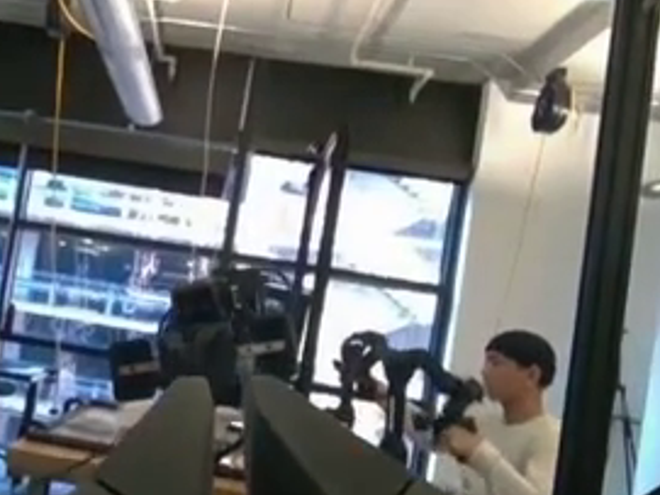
closer one? pixel (590,449) / pixel (575,64)
Answer in a sentence.
For pixel (590,449) versus pixel (575,64), closer to the camera is pixel (590,449).
Give me the depth of pixel (554,325). No need to be exact. Answer in a sentence.
In camera coordinates, pixel (554,325) has a depth of 503cm.
Depth reading at pixel (81,169)? No need to be exact. Answer in a sentence.
The scene depth at pixel (81,169) is 507cm.
depth of pixel (20,252)
No need to be exact. Answer in a sentence.
The distance from the camera to pixel (20,252) is 493cm.
Estimate the distance between the camera and pixel (88,286). No need to be exact. Answer in a sentence.
Along the camera's viewing axis, pixel (88,286) is 495cm out.
Pixel (485,76) from pixel (554,325), distance? No need to be exact. Answer in a sentence.
The vector from pixel (485,76) to pixel (554,325) has a length of 160cm.
Please tell me the depth of pixel (485,76) as seen from the camera. No need to be exact. Answer in a sentence.
From the lens, pixel (485,76) is about 533cm away.
How far are pixel (88,286) and pixel (575,64) from each other? No need to be exact. Answer in a sentence.
Measured in 3D, the distance from pixel (88,286) to pixel (575,64) is 322cm.
